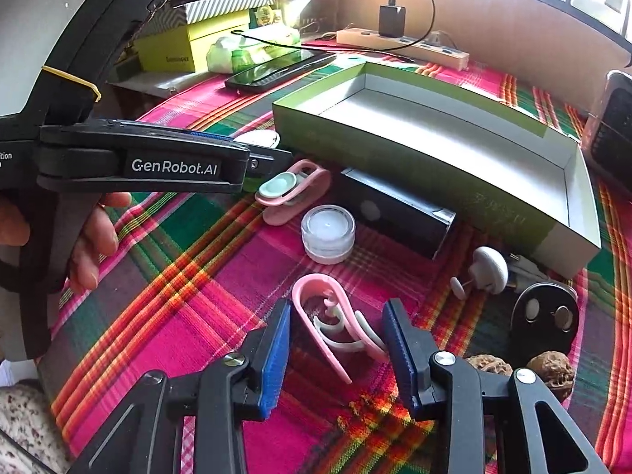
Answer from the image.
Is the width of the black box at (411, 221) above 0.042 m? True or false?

False

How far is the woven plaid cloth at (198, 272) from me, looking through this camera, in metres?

0.139 m

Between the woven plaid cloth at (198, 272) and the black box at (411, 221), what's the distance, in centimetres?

11.7 cm

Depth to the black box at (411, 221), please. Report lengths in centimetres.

13.7 cm

